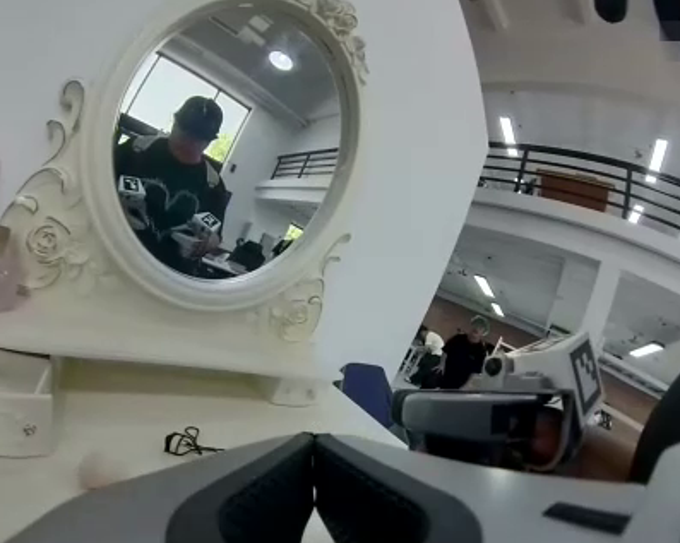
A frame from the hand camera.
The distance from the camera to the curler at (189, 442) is 10.8 inches.
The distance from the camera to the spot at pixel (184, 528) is 1.3 inches.
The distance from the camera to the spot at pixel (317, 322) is 25.9 inches.
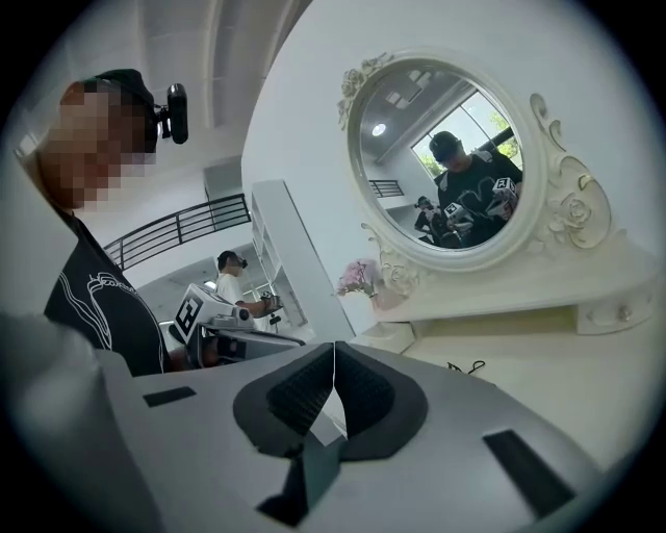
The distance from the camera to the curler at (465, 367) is 8.9 inches.
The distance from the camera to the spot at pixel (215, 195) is 115.2 inches.
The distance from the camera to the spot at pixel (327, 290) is 41.0 inches.
